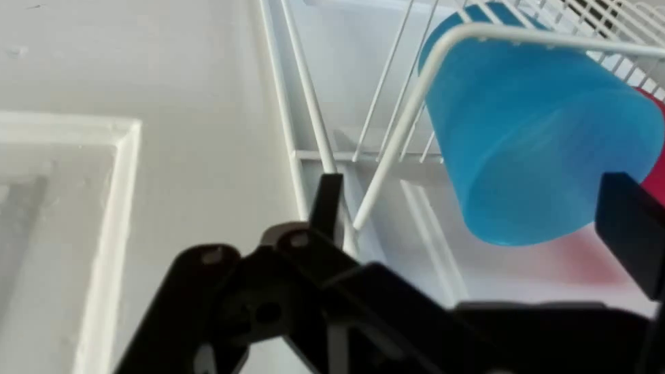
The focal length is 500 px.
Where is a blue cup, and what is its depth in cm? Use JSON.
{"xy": [541, 121], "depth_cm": 16.5}
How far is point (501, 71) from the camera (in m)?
0.179
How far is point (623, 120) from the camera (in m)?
0.171
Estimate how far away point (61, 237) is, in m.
0.203
